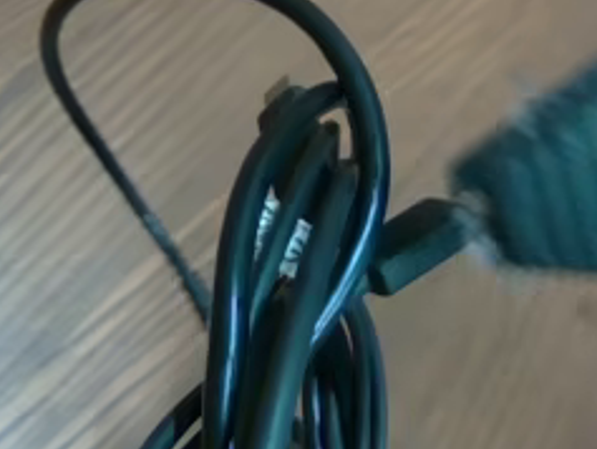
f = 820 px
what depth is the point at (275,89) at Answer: 49.6 cm
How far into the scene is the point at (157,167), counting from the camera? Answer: 44.1 cm
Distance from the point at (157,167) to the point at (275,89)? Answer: 9.7 cm
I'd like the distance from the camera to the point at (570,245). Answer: 10.7 cm
